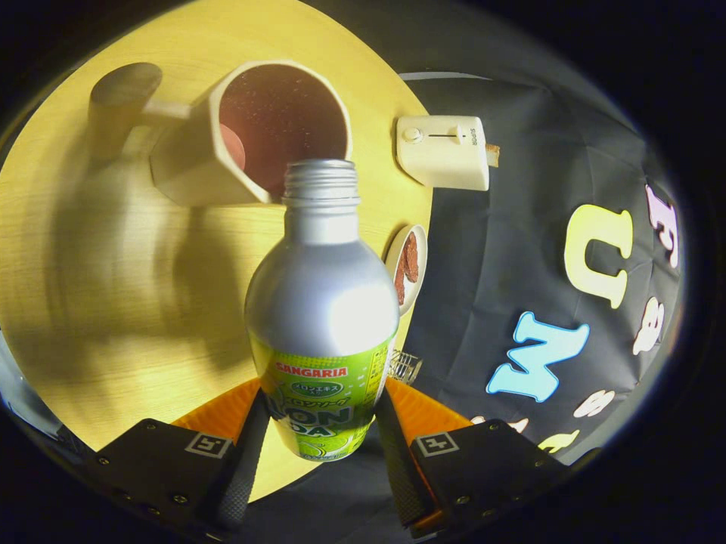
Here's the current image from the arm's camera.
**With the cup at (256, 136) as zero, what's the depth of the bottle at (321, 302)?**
-81 millimetres.

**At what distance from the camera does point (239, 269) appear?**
203 millimetres.

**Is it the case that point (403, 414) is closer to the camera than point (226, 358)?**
Yes.

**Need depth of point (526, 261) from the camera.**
614 millimetres.

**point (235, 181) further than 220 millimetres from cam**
No.

